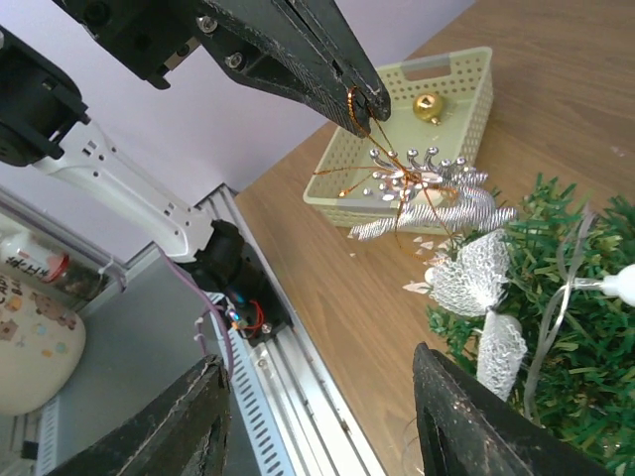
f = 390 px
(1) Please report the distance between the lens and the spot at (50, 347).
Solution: The spot at (50, 347) sits 0.672 metres from the camera.
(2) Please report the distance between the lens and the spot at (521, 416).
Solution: The spot at (521, 416) sits 0.062 metres from the camera.
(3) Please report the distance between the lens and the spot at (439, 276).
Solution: The spot at (439, 276) sits 0.233 metres from the camera.
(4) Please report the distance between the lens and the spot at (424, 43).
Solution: The spot at (424, 43) sits 0.847 metres from the camera.
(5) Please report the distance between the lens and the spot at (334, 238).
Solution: The spot at (334, 238) sits 0.602 metres from the camera.
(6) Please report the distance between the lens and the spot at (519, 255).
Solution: The spot at (519, 255) sits 0.177 metres from the camera.
